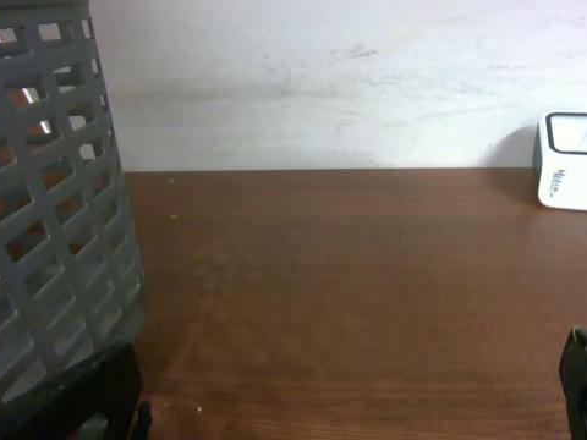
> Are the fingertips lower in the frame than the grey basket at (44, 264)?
Yes.
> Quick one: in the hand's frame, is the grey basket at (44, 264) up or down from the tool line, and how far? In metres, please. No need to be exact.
It's 0.05 metres down.
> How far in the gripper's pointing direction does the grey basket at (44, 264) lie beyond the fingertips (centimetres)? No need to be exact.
Close to 12 centimetres.
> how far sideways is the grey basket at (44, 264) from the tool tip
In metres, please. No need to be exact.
0.17 metres to the left, more or less.
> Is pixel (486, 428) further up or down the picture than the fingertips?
Pixel (486, 428) is further down in the picture.
